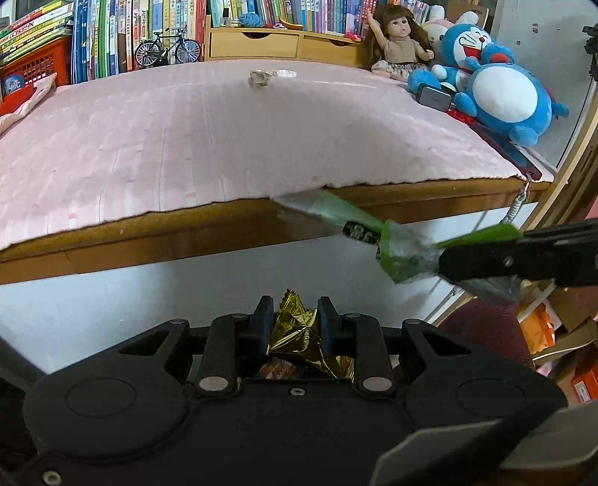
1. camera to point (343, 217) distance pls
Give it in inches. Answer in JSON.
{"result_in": 6.7}
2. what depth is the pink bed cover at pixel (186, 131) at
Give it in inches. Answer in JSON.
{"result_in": 9.4}
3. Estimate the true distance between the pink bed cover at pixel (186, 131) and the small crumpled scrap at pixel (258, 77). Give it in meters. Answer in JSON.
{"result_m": 0.202}
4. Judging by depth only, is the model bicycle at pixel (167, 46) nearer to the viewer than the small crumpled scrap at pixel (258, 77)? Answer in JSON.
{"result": false}
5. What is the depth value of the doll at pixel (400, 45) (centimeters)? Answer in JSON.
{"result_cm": 59.3}
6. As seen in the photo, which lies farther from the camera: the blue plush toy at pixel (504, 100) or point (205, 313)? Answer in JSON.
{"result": "blue plush toy at pixel (504, 100)"}
